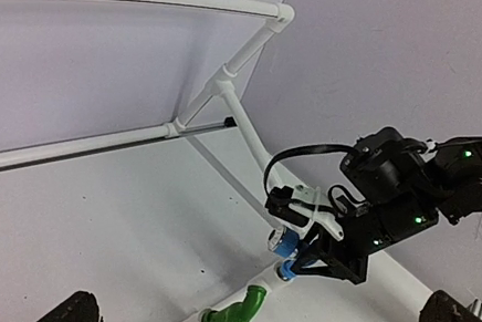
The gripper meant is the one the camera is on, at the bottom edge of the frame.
Robot: what's my move to the green faucet near (231, 321) in my own frame, on all axes? No need to be exact.

Left: 1 in, down: 10 in, forward: 7 in.

If the end effector travels 5.3 in straight along where it's pointed, does it stop short of the blue faucet near (290, 247)?

Yes.

The blue faucet near (290, 247), left of the hand or right of it?

Right.

